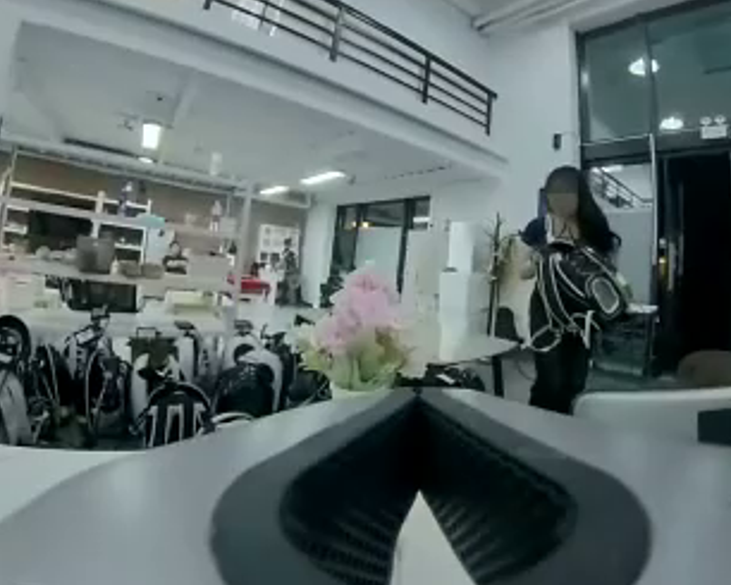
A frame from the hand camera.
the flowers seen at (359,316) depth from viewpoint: 0.37m
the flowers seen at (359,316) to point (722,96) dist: 4.66m
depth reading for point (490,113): 4.43m
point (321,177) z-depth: 5.25m
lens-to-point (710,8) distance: 2.16m
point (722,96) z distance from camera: 2.33m
